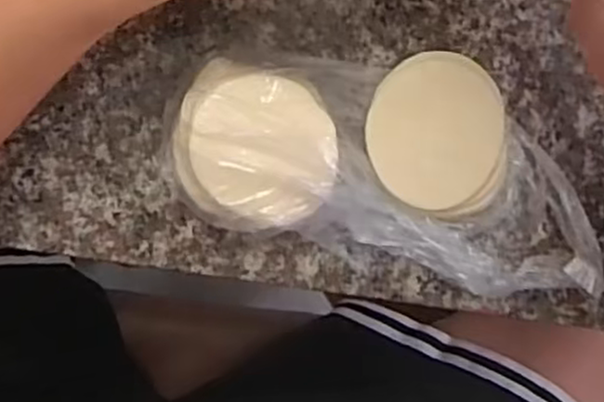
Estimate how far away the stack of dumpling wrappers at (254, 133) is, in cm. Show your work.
Endpoints: (250, 64), (250, 230)
Actual size ≈ 7.6 cm
Apparent size = 230 - 64 = 166 px
Focal length ≈ 720 px
Depth = focal length · actual size / apparent size = 720 · 7.6 / 166 = 33.0 cm
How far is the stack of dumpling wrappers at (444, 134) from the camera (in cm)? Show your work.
Endpoints: (438, 51), (438, 217)
Actual size ≈ 8.0 cm
Apparent size = 217 - 51 = 166 px
Depth = focal length · actual size / apparent size = 720 · 8.0 / 166 = 34.7 cm
